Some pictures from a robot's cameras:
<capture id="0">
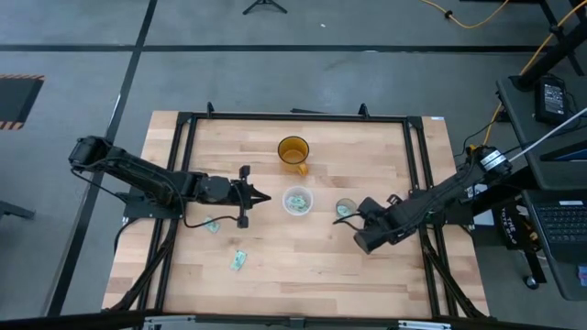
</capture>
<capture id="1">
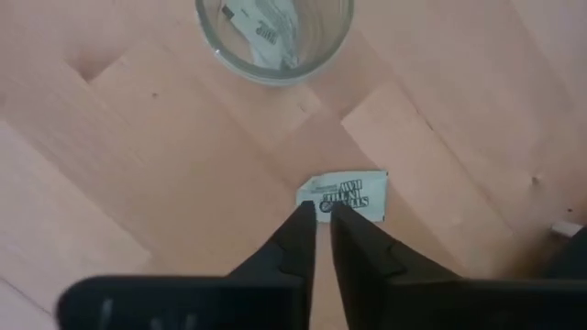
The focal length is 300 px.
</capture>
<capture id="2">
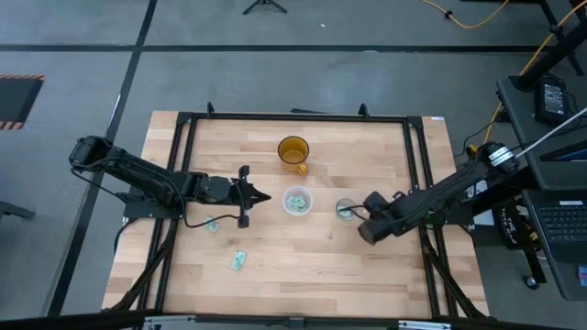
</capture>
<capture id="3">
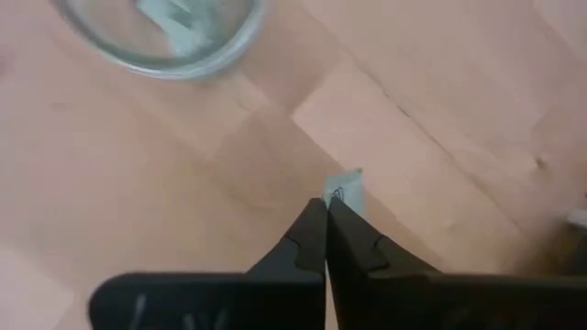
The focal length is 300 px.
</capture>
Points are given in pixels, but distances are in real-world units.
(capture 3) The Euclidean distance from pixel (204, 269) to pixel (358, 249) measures 10.9 centimetres.
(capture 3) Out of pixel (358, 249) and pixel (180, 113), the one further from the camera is pixel (180, 113).
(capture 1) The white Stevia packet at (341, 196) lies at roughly 18.7 centimetres from the camera.
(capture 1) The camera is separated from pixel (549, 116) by 20.2 centimetres.
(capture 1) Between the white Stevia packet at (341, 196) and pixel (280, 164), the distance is 4.3 centimetres.
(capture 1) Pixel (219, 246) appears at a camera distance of 18.3 centimetres.
